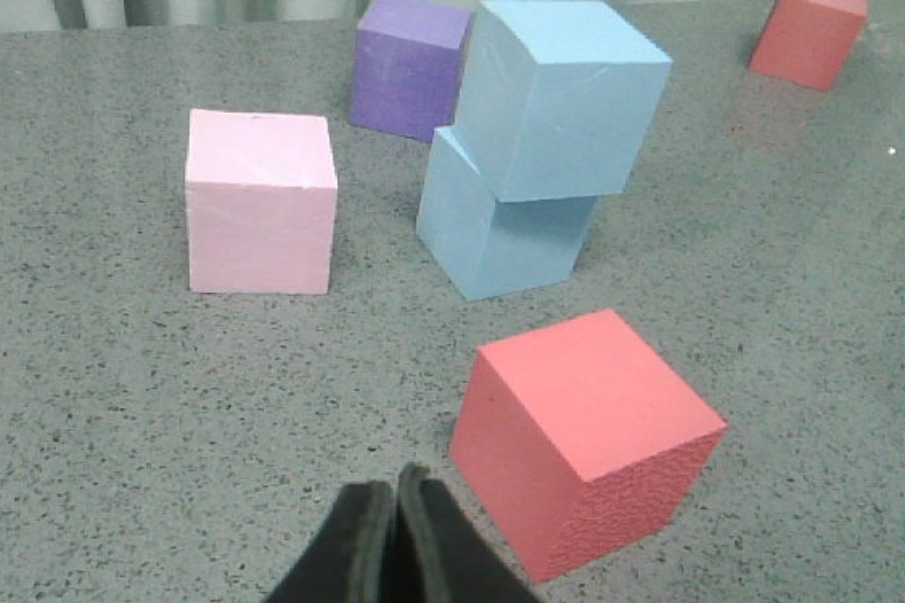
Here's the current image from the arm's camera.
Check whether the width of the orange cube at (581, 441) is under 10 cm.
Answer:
yes
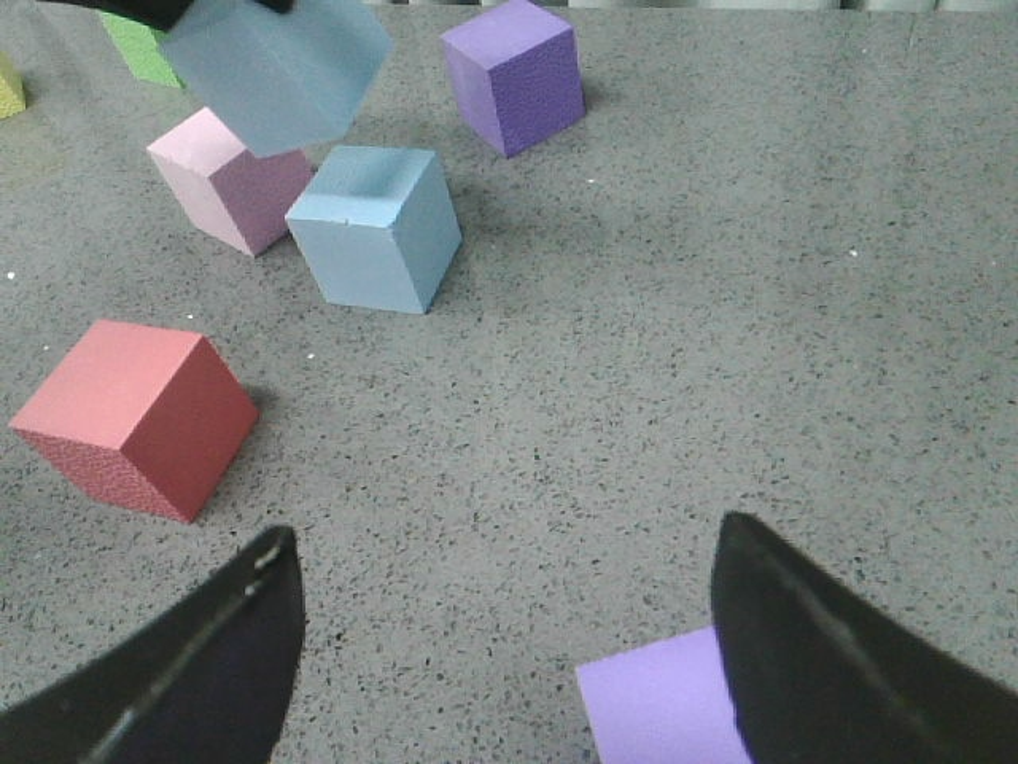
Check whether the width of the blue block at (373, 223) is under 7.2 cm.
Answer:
no
